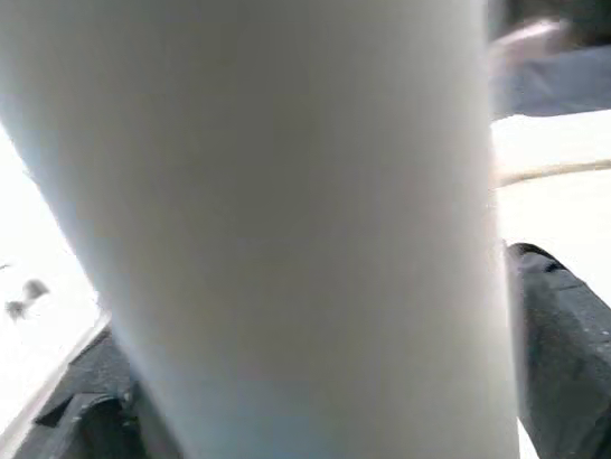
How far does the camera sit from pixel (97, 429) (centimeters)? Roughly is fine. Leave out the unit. 6
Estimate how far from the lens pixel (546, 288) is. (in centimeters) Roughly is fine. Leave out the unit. 7
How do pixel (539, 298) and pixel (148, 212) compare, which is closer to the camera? pixel (148, 212)
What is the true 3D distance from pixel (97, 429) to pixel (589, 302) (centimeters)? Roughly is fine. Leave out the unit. 7
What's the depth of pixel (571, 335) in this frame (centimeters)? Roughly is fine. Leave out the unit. 6
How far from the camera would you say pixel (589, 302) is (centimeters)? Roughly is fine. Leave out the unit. 7
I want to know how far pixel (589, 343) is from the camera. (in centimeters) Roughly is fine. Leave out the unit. 6
